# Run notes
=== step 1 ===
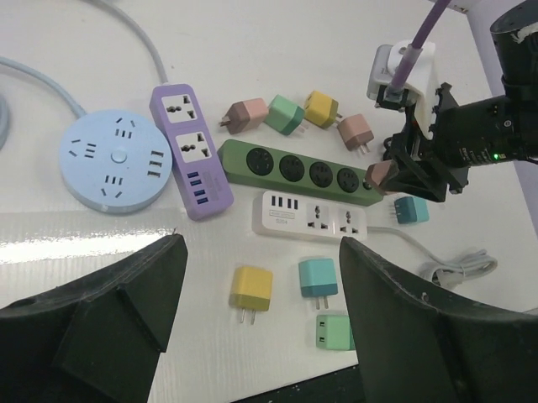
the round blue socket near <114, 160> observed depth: 33.4 cm.
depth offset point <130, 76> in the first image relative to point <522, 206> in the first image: -29.9 cm.
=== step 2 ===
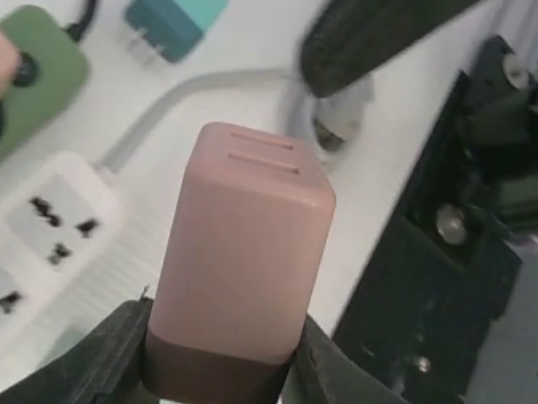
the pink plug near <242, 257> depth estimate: 10.4 cm.
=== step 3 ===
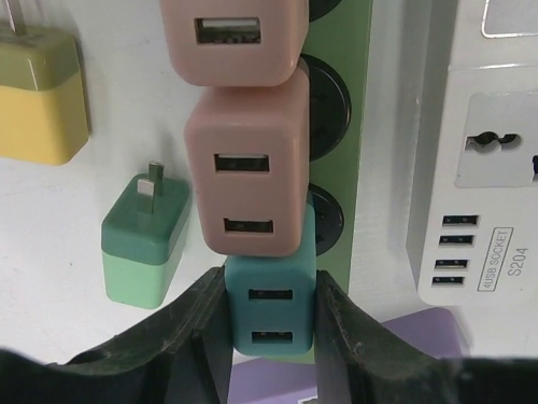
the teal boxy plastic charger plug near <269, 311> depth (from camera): 9.8 cm.
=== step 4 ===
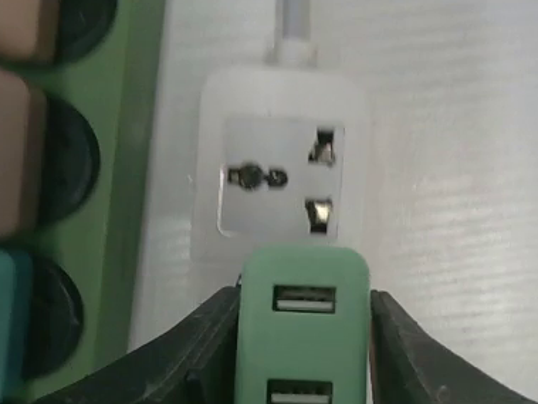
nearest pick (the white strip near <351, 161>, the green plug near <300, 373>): The green plug.
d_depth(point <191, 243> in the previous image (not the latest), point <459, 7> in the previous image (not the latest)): 9.6 cm.
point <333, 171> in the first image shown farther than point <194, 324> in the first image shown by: 10.3 cm.
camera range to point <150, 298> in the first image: 10.7 cm.
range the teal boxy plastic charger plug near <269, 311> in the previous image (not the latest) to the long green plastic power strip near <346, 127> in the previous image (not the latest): 6.5 cm.
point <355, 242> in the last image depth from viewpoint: 15.8 cm.
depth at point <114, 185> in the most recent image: 16.6 cm.
